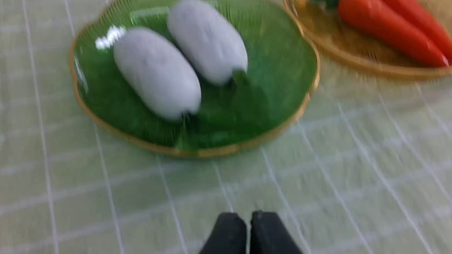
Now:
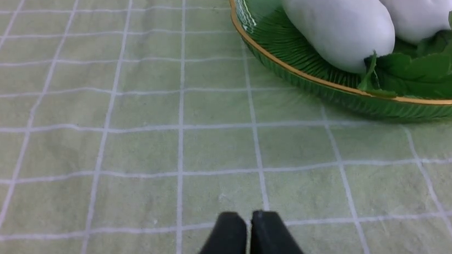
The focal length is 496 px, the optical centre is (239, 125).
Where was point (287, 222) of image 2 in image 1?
out of view
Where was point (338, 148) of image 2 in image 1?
[170, 190]
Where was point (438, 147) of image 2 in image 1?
[237, 175]
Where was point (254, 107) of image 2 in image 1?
[105, 166]
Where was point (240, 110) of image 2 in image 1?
[95, 171]
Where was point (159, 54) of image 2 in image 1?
[20, 128]
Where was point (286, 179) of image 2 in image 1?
[134, 224]
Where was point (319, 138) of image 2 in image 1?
[155, 185]
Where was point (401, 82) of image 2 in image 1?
[208, 130]
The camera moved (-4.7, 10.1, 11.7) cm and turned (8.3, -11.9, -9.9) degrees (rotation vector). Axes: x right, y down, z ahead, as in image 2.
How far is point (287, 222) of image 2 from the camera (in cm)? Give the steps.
In image 1: out of view, so can't triangulate
Estimated depth ≈ 26.5 cm
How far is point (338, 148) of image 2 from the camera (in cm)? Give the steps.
In image 1: (170, 190)
Lens distortion: small
With the camera's turn undone = (170, 190) rotated by (-8.3, 11.9, 9.9) degrees = (256, 260)
Parallax in y = 260 − 148 = 112 px
Pixels from centre = 260 − 125 = 135 px
Depth = (focal length × move down − pixels from centre × move ahead) / parallax = (496 × 10.1 − 135 × 11.7) / 112 = (5009.6 − 1579.5) / 112 = 3430.1 / 112 = 30.6 cm
